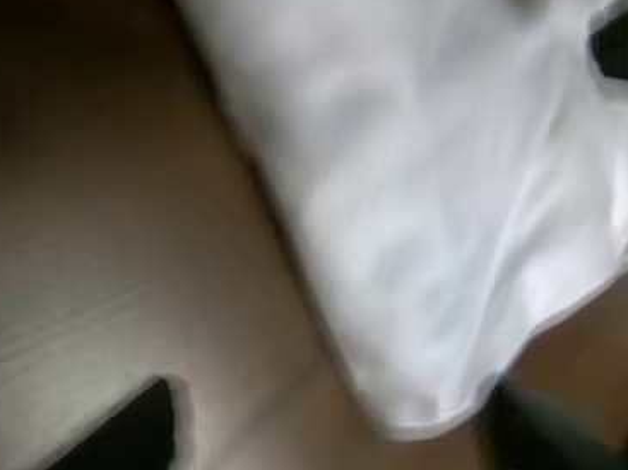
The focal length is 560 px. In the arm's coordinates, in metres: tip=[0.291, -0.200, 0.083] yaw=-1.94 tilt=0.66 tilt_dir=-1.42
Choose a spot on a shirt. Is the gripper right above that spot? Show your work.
Shirt: pixel (469, 154)
Going straight down, the gripper lands at: (161, 275)
Error right in the picture ≈ 0.126 m
Error up in the picture ≈ 0.035 m
Picture right, in the arm's axes = (cos(yaw), sin(yaw)) = (cos(-1.94), sin(-1.94)) = (-0.361, -0.933)
Picture up, in the arm's axes = (-sin(yaw), cos(yaw)) = (0.933, -0.361)
Move = error right × picture right + error up × picture up = 0.126 × (-0.361, -0.933) + 0.035 × (0.933, -0.361) = (-0.013, -0.130) m
Target = tip + move = (0.291, -0.200) + (-0.013, -0.130) = (0.278, -0.330) m
Length of the move = √((-0.013)² + (-0.130)²) = 0.131 m
Lined up (within 0.02 m)? 0.131 ≥ 0.02, so no
